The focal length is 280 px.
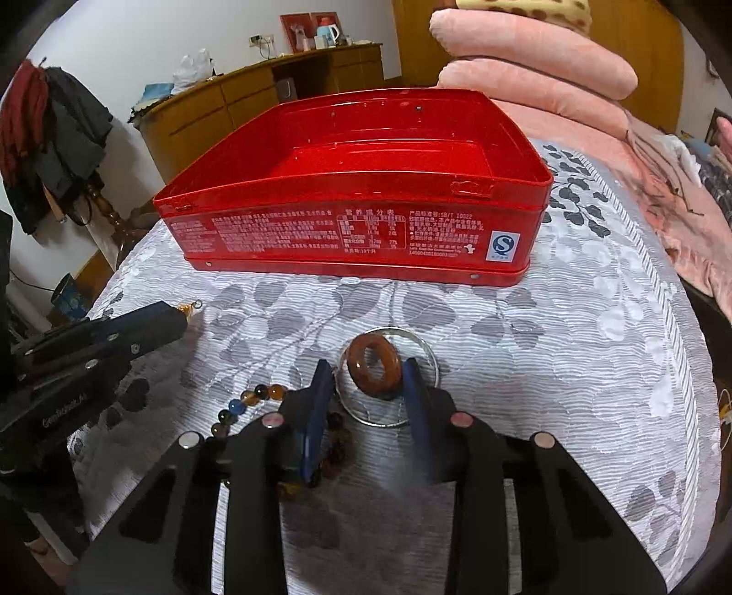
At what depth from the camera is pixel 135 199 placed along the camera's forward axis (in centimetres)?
126.0

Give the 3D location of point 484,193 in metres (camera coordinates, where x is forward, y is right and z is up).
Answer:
(0.107, 0.050, 0.046)

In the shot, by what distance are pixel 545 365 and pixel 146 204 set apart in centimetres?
205.9

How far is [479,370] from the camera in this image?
0.12 meters

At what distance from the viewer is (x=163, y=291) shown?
0.609 feet

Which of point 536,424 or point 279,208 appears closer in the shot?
point 536,424

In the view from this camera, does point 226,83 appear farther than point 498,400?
Yes

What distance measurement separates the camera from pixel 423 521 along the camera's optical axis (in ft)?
0.27

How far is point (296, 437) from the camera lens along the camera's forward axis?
76mm

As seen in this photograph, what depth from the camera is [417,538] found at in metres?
0.08

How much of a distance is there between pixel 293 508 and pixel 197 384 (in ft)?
0.28

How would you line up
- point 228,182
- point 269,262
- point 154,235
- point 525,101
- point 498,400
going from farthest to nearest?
1. point 525,101
2. point 154,235
3. point 228,182
4. point 269,262
5. point 498,400

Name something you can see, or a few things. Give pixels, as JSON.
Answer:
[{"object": "brown ring", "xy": [374, 365]}]

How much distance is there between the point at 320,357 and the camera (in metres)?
0.14

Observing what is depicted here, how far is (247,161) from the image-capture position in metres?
0.25

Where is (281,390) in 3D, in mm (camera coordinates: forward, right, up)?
(126, -41, -43)

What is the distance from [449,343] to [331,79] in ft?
7.70

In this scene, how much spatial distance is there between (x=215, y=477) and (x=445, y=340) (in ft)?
0.38
